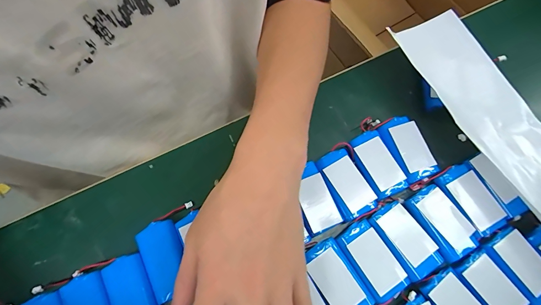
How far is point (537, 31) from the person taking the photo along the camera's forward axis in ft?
1.499

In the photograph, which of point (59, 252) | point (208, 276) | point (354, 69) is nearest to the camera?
point (208, 276)

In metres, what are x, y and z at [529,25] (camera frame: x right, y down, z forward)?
(0.388, -0.190, 0.466)

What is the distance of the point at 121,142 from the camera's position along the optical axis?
296 millimetres

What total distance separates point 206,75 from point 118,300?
21.8cm

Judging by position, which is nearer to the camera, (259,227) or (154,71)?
(259,227)

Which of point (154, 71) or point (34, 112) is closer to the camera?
point (34, 112)

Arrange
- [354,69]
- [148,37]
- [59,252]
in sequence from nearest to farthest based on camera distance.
[148,37] → [59,252] → [354,69]

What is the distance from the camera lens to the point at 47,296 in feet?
0.880

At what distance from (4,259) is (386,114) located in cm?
40.9

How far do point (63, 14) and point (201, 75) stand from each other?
0.127 meters

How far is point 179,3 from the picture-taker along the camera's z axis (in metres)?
0.222

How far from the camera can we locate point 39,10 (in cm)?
16.9

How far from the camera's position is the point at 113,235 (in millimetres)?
304

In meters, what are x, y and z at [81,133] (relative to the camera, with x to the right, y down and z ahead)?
(-0.157, -0.015, 0.258)

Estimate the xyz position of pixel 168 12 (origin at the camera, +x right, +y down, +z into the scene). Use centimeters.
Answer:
(-7.4, -10.1, 22.5)

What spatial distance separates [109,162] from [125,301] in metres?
0.130

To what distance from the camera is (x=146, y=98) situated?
0.276m

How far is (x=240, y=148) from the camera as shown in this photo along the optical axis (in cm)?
24.2

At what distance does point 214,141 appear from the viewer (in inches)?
13.31

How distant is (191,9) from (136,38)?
4.6cm

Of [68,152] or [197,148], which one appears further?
[197,148]
